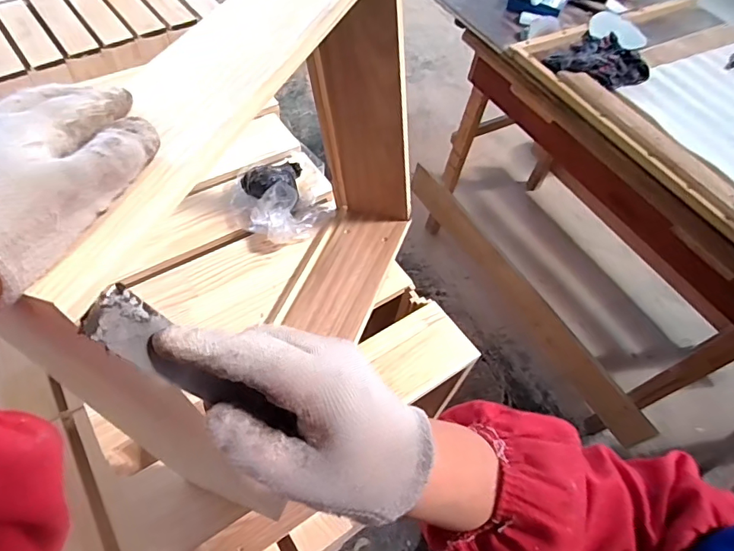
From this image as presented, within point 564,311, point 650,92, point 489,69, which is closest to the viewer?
point 650,92

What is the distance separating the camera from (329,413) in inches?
8.30

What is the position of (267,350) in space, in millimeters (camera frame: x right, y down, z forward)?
(-44, 33, 205)

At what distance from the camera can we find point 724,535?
0.276m

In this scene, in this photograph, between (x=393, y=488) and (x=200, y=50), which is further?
(x=200, y=50)

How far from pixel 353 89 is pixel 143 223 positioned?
1.322ft

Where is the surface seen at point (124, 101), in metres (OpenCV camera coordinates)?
(-0.138, -0.099, 0.262)

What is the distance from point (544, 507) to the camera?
0.855 feet

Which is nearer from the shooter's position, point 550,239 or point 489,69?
point 489,69

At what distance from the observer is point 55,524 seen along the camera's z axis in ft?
0.576

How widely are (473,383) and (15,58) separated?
5.724 feet

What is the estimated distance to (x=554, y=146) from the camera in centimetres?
117.5

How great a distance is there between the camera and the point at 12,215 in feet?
0.578

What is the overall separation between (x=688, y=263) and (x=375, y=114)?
2.549 feet

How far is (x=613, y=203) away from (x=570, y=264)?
0.645m

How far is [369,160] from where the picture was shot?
2.058 feet

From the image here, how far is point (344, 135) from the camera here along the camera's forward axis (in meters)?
0.610

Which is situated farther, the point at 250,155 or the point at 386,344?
the point at 250,155

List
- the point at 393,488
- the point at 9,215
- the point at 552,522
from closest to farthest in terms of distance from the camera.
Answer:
1. the point at 9,215
2. the point at 393,488
3. the point at 552,522

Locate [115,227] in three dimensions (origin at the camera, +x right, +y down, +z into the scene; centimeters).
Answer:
(-11.5, -2.2, 21.0)

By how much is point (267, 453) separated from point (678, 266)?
3.519 ft

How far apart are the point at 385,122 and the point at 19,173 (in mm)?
447

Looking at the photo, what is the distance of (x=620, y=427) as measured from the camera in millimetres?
1335
